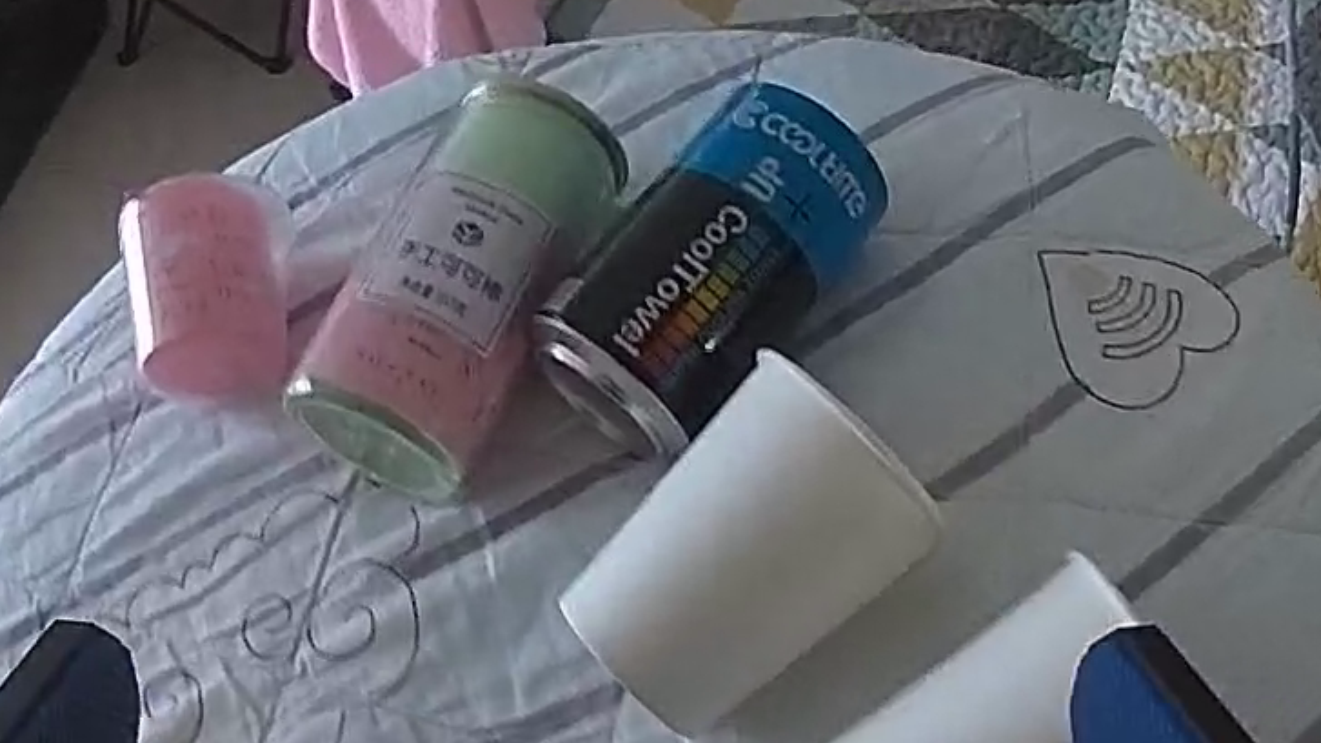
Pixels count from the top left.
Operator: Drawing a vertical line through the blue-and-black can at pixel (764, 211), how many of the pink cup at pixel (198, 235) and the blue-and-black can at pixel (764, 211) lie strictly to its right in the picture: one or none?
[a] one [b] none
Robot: [b] none
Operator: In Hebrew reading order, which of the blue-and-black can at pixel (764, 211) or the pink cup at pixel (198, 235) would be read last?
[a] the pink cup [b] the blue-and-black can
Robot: [a] the pink cup
